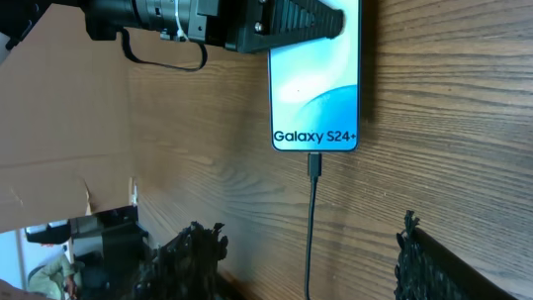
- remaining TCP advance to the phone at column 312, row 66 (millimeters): 191
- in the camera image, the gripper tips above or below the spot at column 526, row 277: above
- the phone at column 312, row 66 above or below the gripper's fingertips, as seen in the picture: above
